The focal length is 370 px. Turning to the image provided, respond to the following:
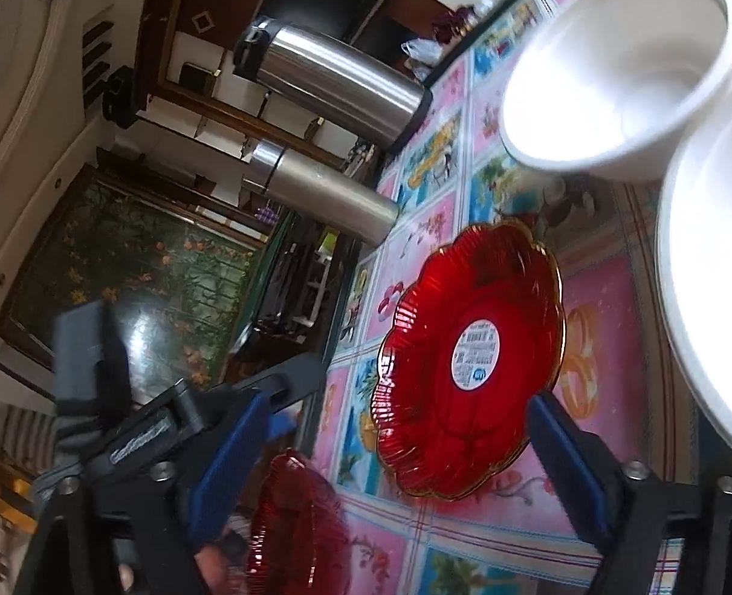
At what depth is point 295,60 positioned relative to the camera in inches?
17.52

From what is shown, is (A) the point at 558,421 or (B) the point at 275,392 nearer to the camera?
(A) the point at 558,421

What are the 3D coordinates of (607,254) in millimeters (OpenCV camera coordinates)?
(115, -21, 150)

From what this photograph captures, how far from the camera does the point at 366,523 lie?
0.803 ft

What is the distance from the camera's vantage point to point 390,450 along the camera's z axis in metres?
0.22

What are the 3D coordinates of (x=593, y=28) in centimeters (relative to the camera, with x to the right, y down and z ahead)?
(12.9, -15.8, 14.4)

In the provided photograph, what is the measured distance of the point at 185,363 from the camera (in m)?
2.78

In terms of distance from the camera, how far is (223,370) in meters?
2.82

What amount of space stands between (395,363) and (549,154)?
6.43 inches

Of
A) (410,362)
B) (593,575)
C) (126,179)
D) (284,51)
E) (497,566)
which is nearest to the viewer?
(593,575)

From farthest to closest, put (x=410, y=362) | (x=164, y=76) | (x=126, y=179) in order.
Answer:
(x=126, y=179) > (x=164, y=76) > (x=410, y=362)

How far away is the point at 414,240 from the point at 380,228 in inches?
3.23

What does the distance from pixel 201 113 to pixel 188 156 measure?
695mm

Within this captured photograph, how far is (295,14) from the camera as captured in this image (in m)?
1.78

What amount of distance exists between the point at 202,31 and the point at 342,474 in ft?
9.61

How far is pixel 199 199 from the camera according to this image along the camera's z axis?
3306 mm

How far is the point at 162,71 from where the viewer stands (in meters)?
2.26

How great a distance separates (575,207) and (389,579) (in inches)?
10.19

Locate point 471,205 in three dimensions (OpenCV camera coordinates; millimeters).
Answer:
(85, -75, 289)

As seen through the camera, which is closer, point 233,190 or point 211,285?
point 211,285

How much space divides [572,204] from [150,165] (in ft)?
13.48

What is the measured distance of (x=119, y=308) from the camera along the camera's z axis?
8.662 ft

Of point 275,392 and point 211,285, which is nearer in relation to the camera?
point 275,392
